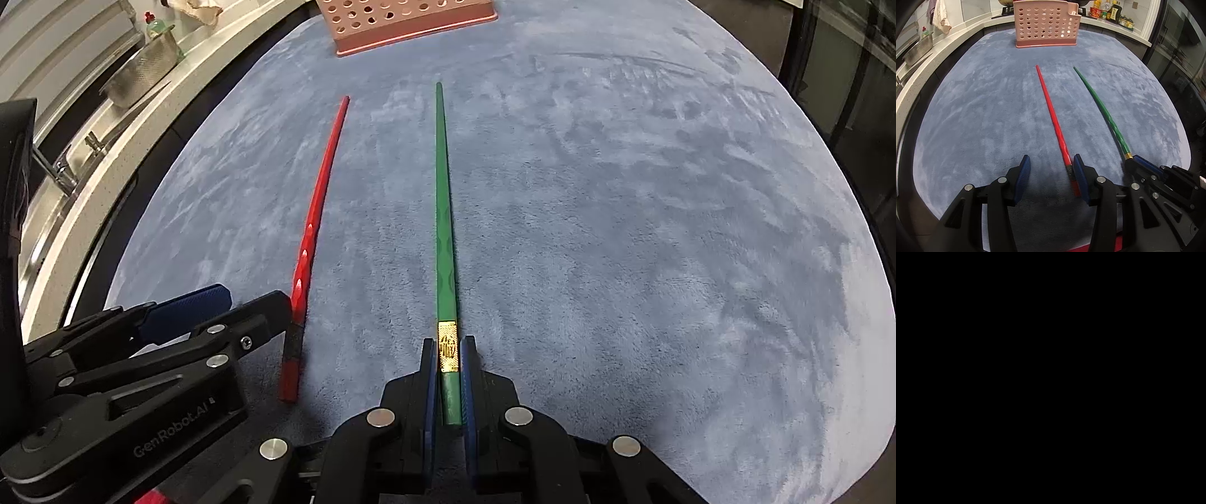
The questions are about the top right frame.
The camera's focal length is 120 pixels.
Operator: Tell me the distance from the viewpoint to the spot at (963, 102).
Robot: Approximately 17.4 centimeters.
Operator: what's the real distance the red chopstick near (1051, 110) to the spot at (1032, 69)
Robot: Approximately 11.3 centimeters.
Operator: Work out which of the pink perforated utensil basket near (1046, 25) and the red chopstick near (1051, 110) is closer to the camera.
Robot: The red chopstick.
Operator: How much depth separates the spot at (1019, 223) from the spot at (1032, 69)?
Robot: Approximately 12.6 centimeters.
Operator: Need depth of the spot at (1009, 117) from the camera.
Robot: Approximately 16.3 centimeters.
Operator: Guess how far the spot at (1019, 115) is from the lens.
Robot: Approximately 16.5 centimeters.
